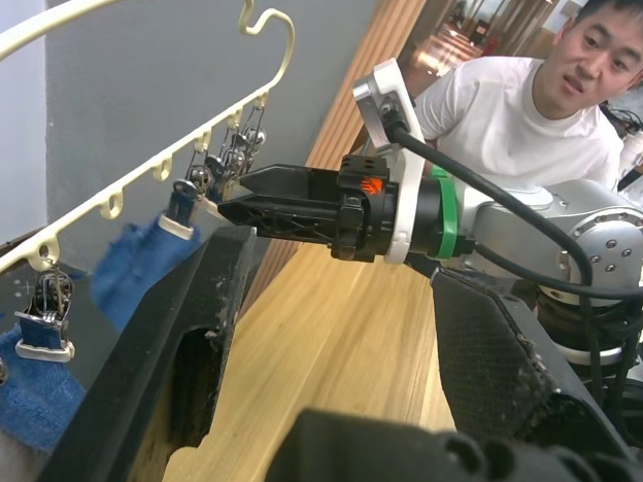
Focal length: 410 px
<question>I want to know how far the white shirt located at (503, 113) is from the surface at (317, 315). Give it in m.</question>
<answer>0.601 m</answer>
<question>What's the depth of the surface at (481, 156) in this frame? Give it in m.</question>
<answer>0.875 m</answer>
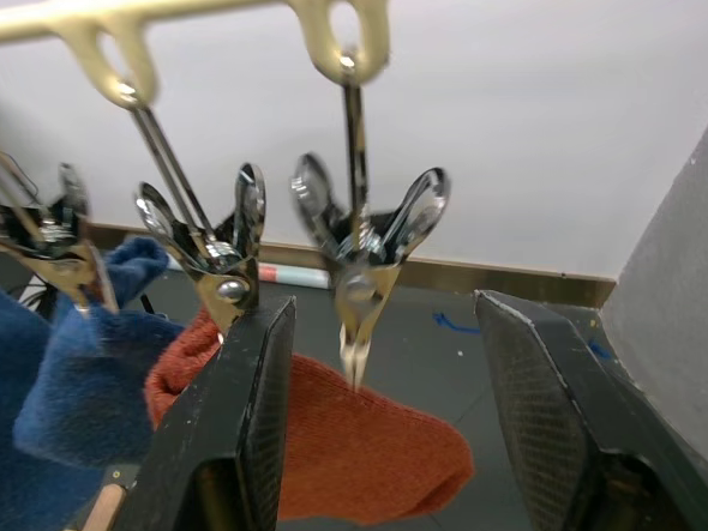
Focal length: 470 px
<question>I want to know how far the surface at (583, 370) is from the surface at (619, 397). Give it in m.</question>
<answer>0.006 m</answer>
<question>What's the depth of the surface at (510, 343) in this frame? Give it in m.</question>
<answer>0.087 m</answer>
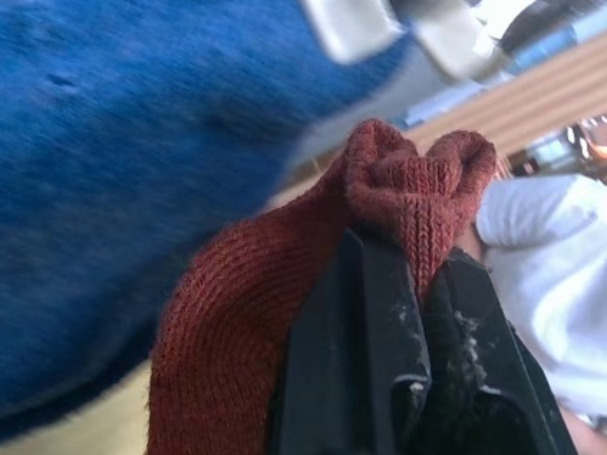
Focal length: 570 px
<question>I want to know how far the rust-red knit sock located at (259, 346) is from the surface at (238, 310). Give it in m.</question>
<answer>0.007 m</answer>
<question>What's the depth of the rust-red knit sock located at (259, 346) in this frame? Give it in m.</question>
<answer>0.093 m</answer>
